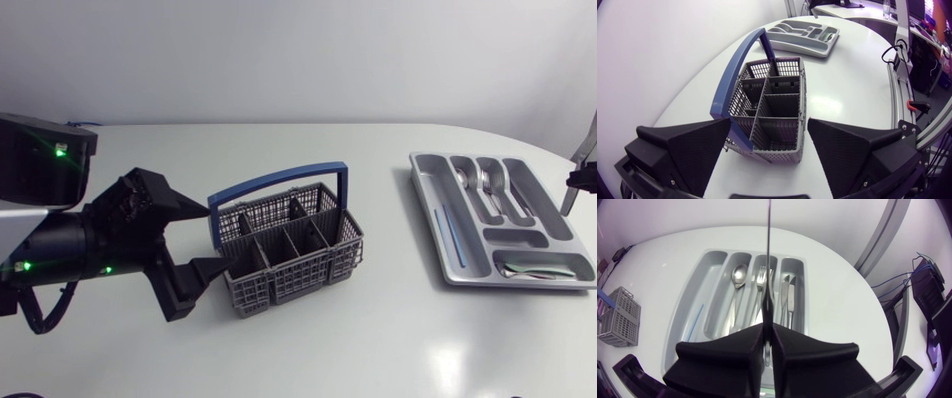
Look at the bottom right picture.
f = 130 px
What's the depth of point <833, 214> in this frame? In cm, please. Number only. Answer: 42.8
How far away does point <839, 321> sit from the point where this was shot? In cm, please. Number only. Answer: 28.0
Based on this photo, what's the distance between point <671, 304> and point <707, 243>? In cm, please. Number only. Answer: 27.9
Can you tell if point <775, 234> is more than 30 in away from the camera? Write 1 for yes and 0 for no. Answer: 0
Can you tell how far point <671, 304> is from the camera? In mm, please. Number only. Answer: 280
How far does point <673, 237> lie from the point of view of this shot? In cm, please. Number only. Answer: 48.0
